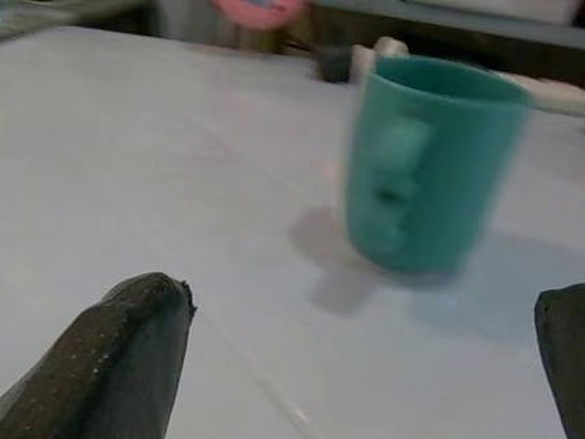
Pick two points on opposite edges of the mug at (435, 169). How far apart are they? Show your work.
Real size ≈ 7.0 cm
Edges: (350, 148), (497, 185)
Apparent size = √((497 − 350)² + (185 − 148)²) = 152 px
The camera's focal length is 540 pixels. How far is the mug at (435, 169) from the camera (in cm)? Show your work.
Distance from the camera = focal length × real size / apparent size = 540 × 7.0 / 152 = 24.9 cm
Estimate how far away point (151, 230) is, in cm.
28.6
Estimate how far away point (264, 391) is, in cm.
20.0
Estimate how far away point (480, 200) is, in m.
0.248
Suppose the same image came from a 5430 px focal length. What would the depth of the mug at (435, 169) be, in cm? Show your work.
Distance from the camera = focal length × real size / apparent size = 5430 × 7.0 / 152 = 250.1 cm
